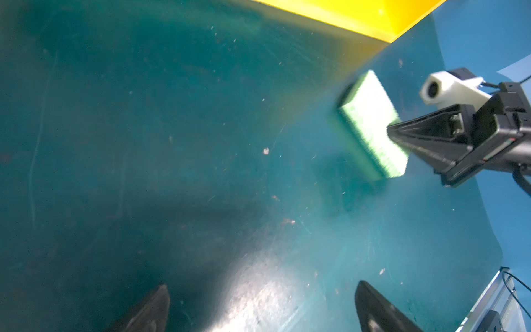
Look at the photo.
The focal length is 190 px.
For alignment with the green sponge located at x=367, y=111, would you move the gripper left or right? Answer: right
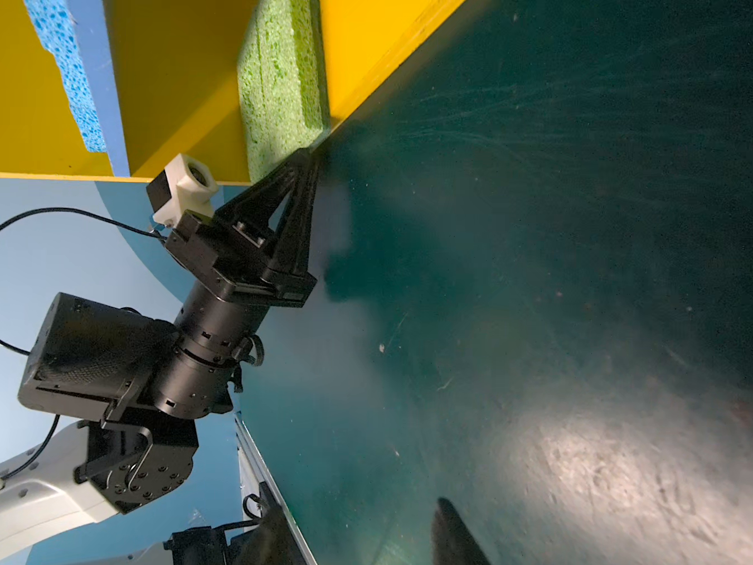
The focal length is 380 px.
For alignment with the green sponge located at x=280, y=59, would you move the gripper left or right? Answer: left
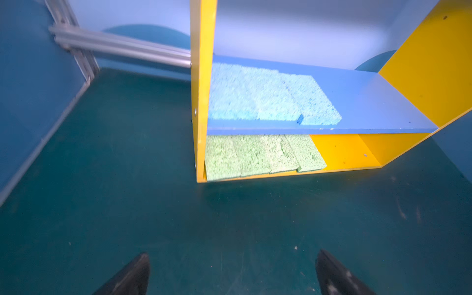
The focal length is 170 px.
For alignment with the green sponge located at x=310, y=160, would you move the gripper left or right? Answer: right
